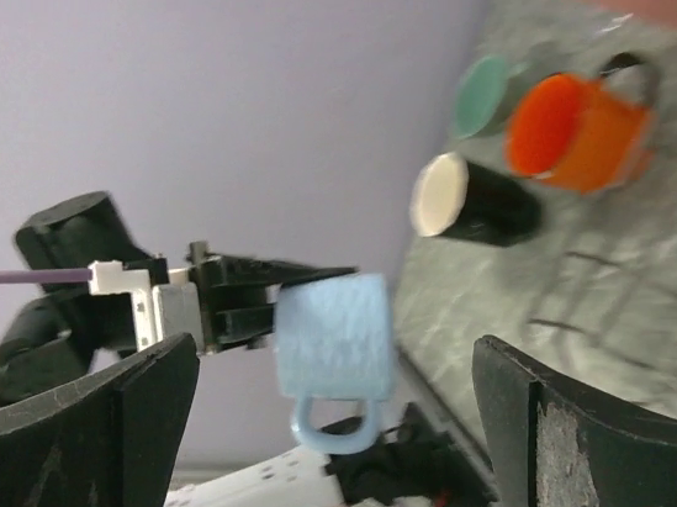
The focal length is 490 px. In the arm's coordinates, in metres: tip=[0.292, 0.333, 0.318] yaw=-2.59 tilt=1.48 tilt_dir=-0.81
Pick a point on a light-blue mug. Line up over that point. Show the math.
Light-blue mug: at (334, 322)
Spot straight below the gripper: right of the picture
Gap right in the picture: about -0.167 m
Gap up in the picture: about 0.078 m
Picture right, in the arm's axes = (cos(yaw), sin(yaw)) = (cos(-2.59), sin(-2.59)) = (-0.852, -0.524)
Picture up, in the arm's axes = (-sin(yaw), cos(yaw)) = (0.524, -0.852)
Move = gap right * picture right + gap up * picture up = -0.167 * (-0.852, -0.524) + 0.078 * (0.524, -0.852) = (0.183, 0.021) m
New position = tip + move = (0.292, 0.333) + (0.183, 0.021) = (0.475, 0.354) m
Length of the move = sqrt(0.183^2 + 0.021^2) = 0.184 m
Lined up to begin with (within 0.02 m)? 0.184 >= 0.02, so no
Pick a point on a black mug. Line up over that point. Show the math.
Black mug: at (465, 201)
Spot straight below the gripper: right of the picture
Gap right in the picture: about -0.165 m
Gap up in the picture: about 0.218 m
Picture right, in the arm's axes = (cos(yaw), sin(yaw)) = (cos(-2.59), sin(-2.59)) = (-0.852, -0.524)
Picture up, in the arm's axes = (-sin(yaw), cos(yaw)) = (0.524, -0.852)
Move = gap right * picture right + gap up * picture up = -0.165 * (-0.852, -0.524) + 0.218 * (0.524, -0.852) = (0.255, -0.099) m
New position = tip + move = (0.292, 0.333) + (0.255, -0.099) = (0.547, 0.234) m
Length of the move = sqrt(0.255^2 + (-0.099)^2) = 0.274 m
Lined up to begin with (within 0.02 m)? 0.274 >= 0.02, so no
